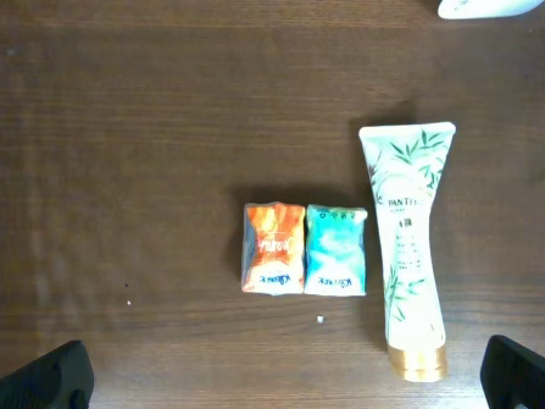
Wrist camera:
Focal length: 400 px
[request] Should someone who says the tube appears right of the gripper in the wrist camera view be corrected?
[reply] no
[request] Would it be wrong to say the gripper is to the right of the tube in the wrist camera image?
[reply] yes
